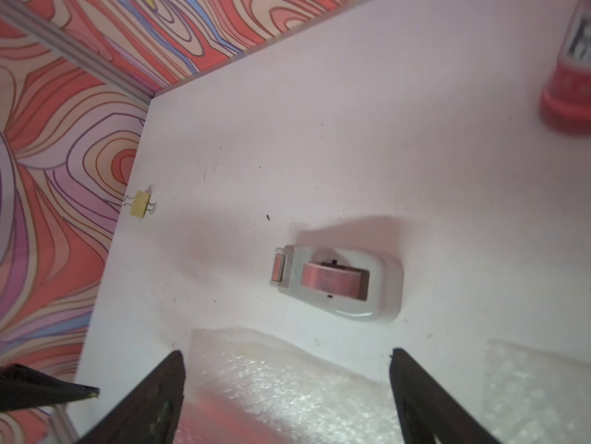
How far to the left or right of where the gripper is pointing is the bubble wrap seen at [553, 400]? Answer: To line the gripper up with the bubble wrap seen at [553, 400], it needs to move 6.7 inches to the right.
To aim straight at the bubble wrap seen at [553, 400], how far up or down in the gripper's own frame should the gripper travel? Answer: For the arm to point straight at the bubble wrap seen at [553, 400], its up/down shift in the gripper's own frame is 3.2 inches down.
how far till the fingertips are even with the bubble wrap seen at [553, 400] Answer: To be level with the bubble wrap seen at [553, 400], the gripper must still advance 1.4 inches.
